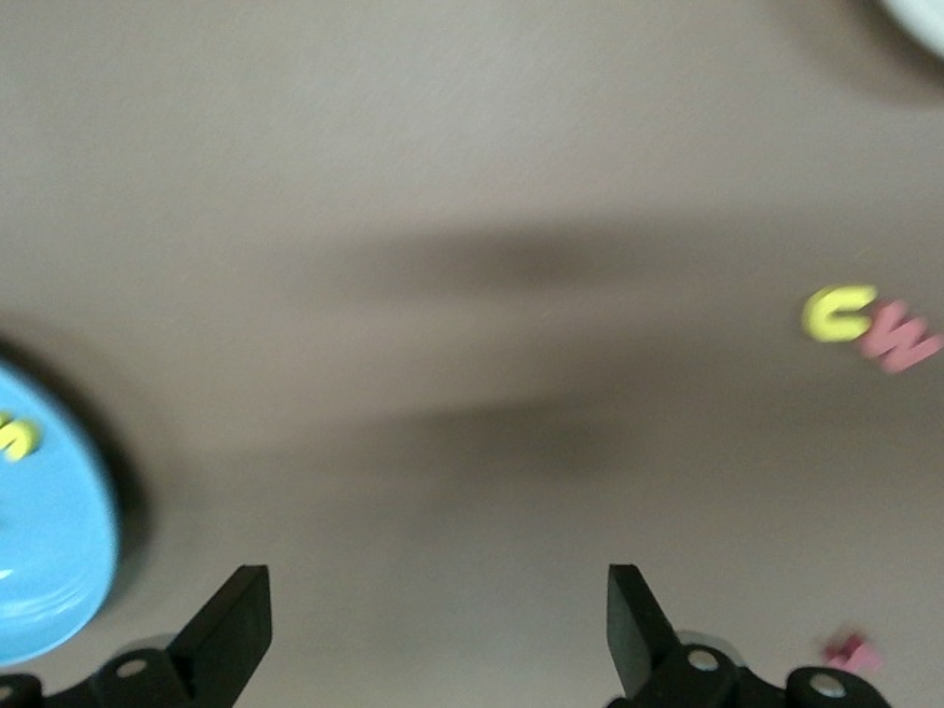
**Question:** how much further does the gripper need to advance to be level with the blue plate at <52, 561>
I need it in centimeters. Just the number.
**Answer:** 14.0

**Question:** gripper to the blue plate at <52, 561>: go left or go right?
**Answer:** left

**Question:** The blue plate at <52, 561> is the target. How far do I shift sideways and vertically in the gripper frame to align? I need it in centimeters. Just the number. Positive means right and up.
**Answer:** -22.1, -6.0

